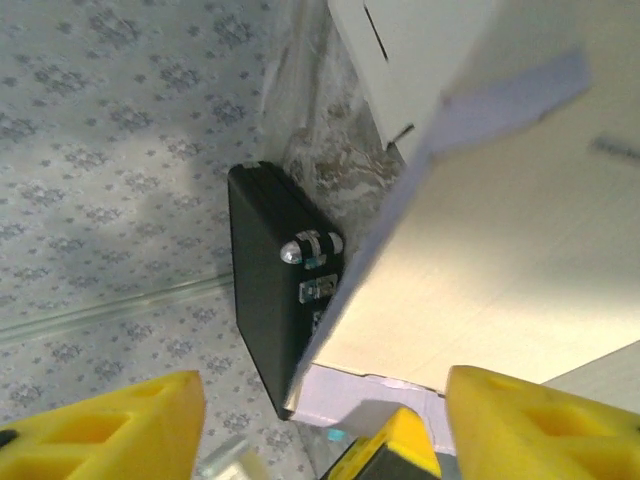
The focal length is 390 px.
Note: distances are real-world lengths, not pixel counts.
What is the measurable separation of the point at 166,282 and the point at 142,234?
0.178 m

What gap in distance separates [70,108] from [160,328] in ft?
1.571

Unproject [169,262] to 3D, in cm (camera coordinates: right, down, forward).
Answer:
(-30.4, 4.4, 78.1)

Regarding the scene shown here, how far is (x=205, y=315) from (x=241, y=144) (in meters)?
0.404

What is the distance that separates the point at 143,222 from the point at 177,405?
2.122ft

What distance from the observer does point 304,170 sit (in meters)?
0.446

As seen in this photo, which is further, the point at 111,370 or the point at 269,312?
the point at 111,370

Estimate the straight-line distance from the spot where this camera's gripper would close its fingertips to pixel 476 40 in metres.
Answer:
0.188

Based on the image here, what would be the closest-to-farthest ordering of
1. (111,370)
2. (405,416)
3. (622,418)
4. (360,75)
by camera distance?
(622,418)
(405,416)
(360,75)
(111,370)

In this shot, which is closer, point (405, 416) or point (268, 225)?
point (405, 416)

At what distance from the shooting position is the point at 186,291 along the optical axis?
84.8cm

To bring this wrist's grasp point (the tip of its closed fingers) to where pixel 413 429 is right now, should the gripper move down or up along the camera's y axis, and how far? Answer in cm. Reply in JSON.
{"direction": "down", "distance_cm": 7.3}

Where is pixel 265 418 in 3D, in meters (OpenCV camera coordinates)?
(-0.106, 0.339, 0.739)

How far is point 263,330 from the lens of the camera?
1.613ft

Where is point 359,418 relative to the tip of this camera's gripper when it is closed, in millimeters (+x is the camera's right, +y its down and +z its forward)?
(22, 71, 139)

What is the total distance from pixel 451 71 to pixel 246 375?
2.325 feet

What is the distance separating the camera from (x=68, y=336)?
0.752 m

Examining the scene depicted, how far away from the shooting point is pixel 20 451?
0.060m

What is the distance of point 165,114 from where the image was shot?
520 mm

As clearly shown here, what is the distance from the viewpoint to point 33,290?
68.2 centimetres

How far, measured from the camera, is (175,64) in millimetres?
472

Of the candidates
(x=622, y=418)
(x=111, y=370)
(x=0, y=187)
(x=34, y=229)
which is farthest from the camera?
(x=111, y=370)

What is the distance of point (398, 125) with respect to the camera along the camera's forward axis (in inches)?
10.52

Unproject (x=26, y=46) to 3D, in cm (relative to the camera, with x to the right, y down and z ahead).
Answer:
(-30.3, -19.9, 39.8)

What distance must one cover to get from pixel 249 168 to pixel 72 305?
1.733 feet

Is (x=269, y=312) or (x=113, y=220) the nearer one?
(x=269, y=312)

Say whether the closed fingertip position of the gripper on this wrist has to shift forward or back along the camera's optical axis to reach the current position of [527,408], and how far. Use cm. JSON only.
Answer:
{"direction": "back", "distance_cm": 2.3}
